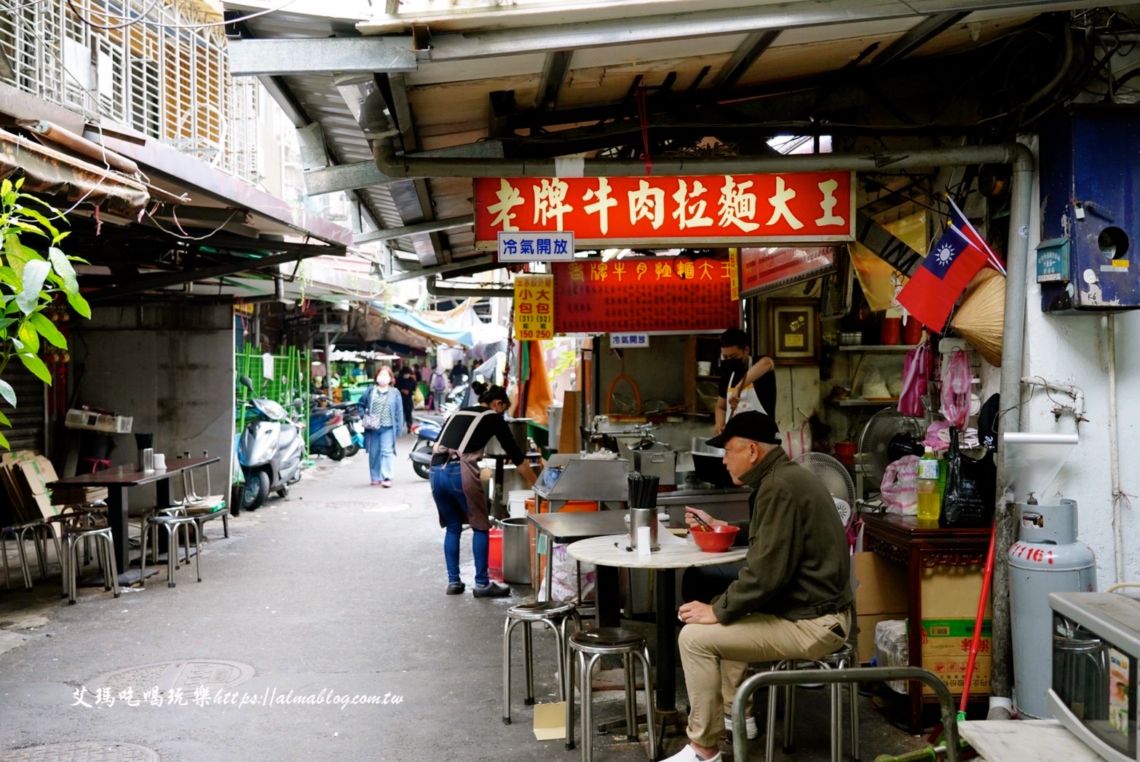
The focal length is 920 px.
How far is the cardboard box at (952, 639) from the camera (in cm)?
517.2
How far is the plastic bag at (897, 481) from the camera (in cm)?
555.9
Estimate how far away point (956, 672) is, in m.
5.156
